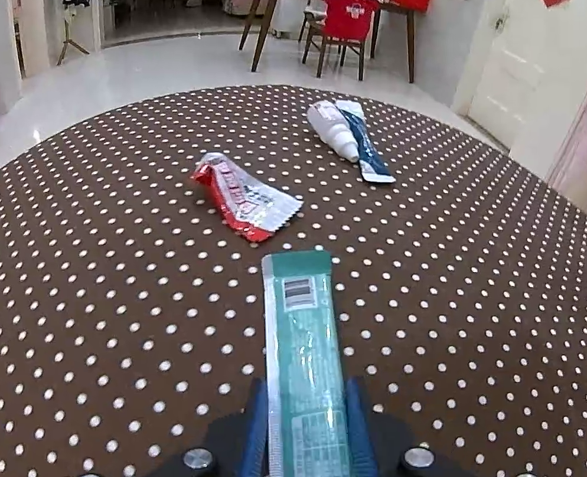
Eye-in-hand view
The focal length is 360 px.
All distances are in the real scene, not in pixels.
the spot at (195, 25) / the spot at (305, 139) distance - 487.4 cm
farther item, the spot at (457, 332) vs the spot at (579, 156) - the spot at (579, 156)
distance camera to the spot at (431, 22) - 271.7 cm
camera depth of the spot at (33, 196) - 20.5 cm
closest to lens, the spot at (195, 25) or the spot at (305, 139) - the spot at (305, 139)
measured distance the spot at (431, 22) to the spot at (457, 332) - 347.1 cm
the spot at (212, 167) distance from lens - 20.4 cm
